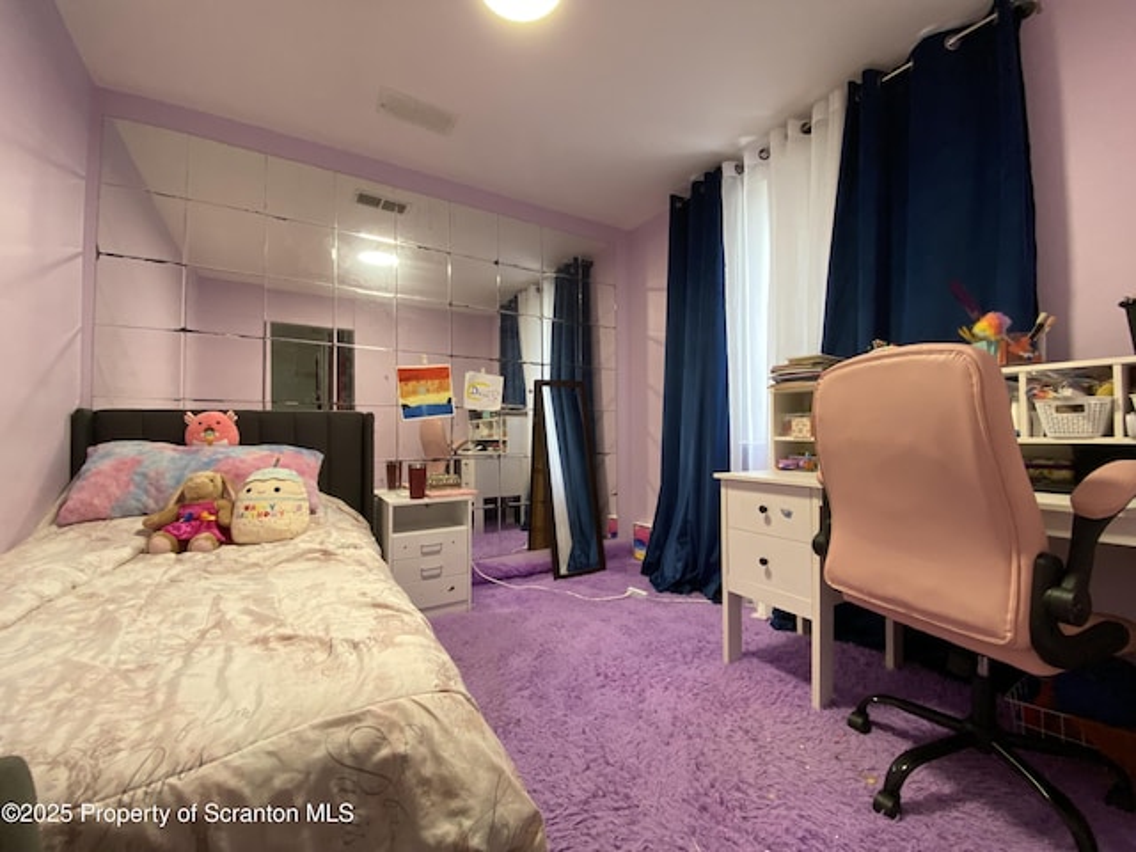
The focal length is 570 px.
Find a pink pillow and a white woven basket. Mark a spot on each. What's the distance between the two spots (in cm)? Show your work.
Pink pillow: pixel (165, 473), depth ≈ 170.2 cm
White woven basket: pixel (1074, 416), depth ≈ 133.2 cm
Gap in the image plane ≈ 238.1 cm
Depth gap = 170.2 - 133.2 = 37.0 cm
Total distance = √(gap in the image plane² + depth gap²) = √(238.1² + 37.0²) = 241.0 cm
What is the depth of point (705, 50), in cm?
176.9
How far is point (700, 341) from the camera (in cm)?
249.1
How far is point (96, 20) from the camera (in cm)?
167.4
